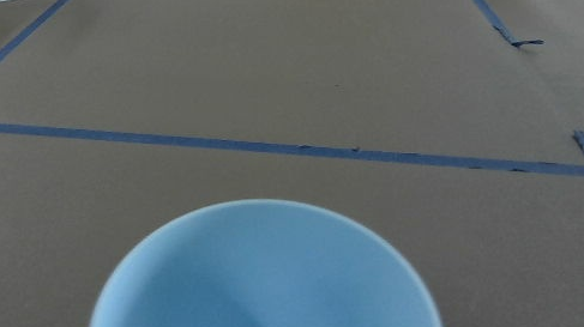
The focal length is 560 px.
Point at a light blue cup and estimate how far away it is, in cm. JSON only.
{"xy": [262, 285], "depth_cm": 16.6}
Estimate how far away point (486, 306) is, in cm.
23.1
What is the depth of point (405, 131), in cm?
34.6
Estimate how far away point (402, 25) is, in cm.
49.2
